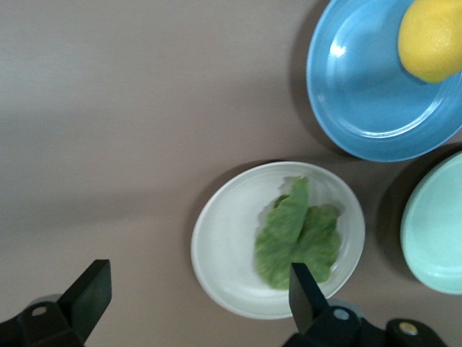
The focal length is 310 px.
The off-center distance of the lettuce near (296, 239) from the gripper centerline is 9.6 cm to the right.
Along where the gripper points, the separation between its tips and the lettuce near (296, 239) is 17.4 cm.
